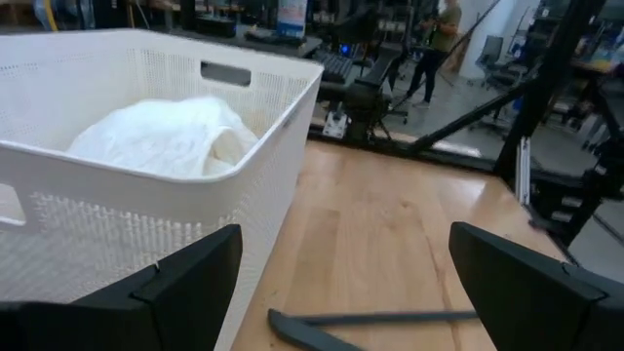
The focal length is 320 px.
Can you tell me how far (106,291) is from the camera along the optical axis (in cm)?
6.2

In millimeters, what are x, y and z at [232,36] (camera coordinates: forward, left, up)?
(1149, 301, 519)

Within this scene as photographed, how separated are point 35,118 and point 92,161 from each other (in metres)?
0.298

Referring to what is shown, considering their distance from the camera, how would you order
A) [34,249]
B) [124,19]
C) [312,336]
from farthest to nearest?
[124,19]
[312,336]
[34,249]

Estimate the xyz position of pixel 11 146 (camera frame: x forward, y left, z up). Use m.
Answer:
(0.136, 0.132, 0.014)

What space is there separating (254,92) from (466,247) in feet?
1.427

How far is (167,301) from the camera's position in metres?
0.063

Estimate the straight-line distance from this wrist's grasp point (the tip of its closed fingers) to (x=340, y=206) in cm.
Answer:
44.0

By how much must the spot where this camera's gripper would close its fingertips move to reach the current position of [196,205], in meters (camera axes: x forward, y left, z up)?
(0.032, 0.063, 0.007)

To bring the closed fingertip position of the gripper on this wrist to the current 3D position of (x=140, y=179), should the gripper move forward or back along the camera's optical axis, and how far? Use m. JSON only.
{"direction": "forward", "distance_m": 0.025}

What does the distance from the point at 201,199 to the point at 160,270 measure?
0.072 metres

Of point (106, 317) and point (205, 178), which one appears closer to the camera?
point (106, 317)

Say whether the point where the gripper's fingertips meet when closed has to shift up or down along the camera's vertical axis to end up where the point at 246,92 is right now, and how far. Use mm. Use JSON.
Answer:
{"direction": "up", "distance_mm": 151}

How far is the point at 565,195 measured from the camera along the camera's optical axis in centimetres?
75.9

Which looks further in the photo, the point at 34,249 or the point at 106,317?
the point at 34,249

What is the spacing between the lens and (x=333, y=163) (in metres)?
0.692

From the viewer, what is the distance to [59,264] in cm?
17.6

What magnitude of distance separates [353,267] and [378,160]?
1.221 ft

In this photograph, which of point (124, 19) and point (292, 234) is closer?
point (292, 234)

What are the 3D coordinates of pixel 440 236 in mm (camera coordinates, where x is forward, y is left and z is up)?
(517, -206, -95)

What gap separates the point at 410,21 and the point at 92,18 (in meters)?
5.206

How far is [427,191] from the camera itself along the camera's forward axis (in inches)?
25.50

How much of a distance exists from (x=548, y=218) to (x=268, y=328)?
2.593ft

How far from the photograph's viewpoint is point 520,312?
7.5 cm

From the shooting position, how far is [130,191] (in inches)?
5.48

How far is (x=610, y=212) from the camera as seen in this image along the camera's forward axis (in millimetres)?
2814

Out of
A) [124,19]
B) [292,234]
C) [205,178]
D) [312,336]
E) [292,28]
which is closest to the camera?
[205,178]
